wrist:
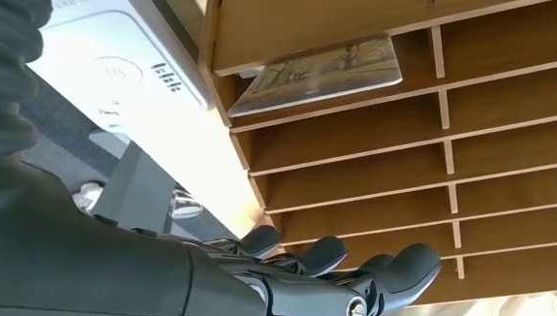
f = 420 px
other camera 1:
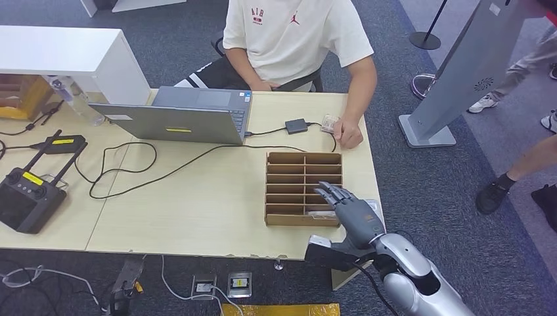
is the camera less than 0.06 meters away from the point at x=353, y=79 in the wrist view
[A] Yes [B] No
[B]
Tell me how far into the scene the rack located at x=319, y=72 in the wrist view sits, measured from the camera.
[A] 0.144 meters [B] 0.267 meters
[A]
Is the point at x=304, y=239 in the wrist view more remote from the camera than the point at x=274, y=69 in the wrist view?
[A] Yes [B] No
[A]
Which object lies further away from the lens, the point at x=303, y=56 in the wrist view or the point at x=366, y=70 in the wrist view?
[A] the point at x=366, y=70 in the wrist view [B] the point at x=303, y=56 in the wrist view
[B]
